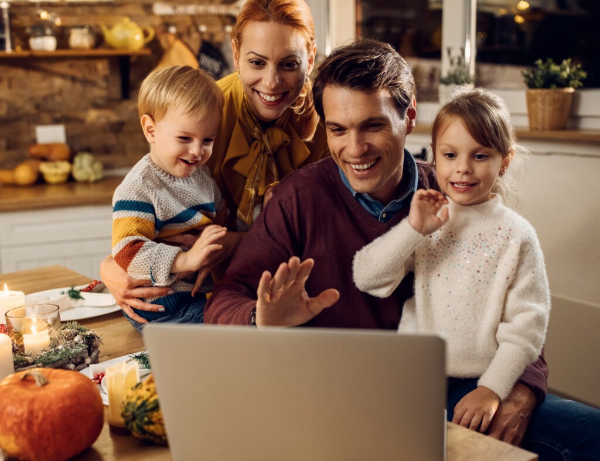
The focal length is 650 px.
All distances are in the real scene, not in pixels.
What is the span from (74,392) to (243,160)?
0.98 metres

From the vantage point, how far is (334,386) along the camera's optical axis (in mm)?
809

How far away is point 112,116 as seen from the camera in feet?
13.0

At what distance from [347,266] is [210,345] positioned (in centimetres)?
78

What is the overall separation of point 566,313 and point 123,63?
2.81 meters

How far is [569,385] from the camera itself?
272 cm

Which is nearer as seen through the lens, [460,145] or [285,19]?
[460,145]

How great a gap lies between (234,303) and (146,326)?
0.62 meters

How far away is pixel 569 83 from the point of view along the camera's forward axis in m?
2.69

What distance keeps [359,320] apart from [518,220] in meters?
0.43

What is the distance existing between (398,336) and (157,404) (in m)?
0.42

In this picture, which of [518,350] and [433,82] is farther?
[433,82]

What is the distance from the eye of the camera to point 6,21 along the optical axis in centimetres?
352

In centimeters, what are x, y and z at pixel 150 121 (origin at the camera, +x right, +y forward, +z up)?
(-39, 169, 28)

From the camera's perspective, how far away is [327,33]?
4016 millimetres

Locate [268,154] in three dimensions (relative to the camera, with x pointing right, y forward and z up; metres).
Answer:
(-0.09, 1.87, 0.22)

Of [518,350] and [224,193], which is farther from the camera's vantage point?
[224,193]

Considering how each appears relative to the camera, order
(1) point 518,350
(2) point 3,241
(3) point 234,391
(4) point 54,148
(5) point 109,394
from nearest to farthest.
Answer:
1. (3) point 234,391
2. (5) point 109,394
3. (1) point 518,350
4. (2) point 3,241
5. (4) point 54,148

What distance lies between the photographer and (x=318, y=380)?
81 cm

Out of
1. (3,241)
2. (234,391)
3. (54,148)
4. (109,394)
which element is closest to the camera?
(234,391)

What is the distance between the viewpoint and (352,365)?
2.60ft

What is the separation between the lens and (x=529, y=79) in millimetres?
2768

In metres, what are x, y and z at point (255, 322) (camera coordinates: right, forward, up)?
(-0.09, 1.35, -0.19)
